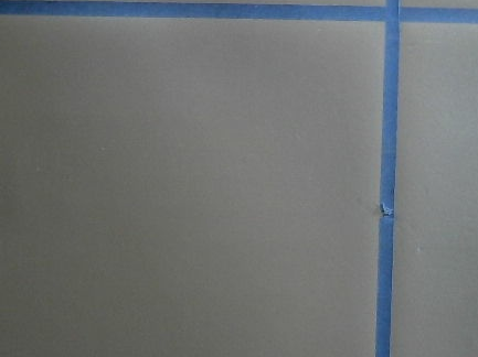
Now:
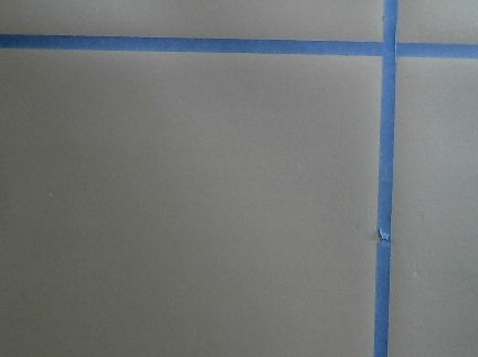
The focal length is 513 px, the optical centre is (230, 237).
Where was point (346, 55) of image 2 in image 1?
[347, 21]
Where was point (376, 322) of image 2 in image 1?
[379, 300]
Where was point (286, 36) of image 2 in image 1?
[284, 1]
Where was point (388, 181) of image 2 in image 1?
[391, 153]
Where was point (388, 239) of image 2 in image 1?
[391, 214]
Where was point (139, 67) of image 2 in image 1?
[129, 34]
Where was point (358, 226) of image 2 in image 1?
[359, 201]
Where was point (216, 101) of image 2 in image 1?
[211, 70]
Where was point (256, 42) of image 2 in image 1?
[252, 7]
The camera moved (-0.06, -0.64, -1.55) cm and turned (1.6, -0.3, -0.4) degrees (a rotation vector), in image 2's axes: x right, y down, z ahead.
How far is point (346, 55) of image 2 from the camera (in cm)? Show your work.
Same point in image 1: (347, 21)
Lens distortion: small
Corrected for the turn = (347, 21) rotated by (-1.6, 0.3, 0.4) degrees = (350, 38)
Shift in y = 38 - 55 = -17 px
Pixels from centre = 38 - 237 = -199 px
Depth = (focal length · move down - pixels from centre · move ahead) / shift = (513 · (-0.64) - (-199) · (-1.55)) / (-17) = (-328.32 - 308.45) / (-17) = -636.77 / (-17) = 37.5 cm
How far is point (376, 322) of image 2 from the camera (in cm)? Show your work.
Same point in image 1: (379, 300)
Lens distortion: small
Corrected for the turn = (379, 300) rotated by (-1.6, 0.3, 0.4) degrees = (382, 316)
Shift in x = 382 - 376 = 6 px, too small to triangulate
Estimated depth ≈ 37.1 cm
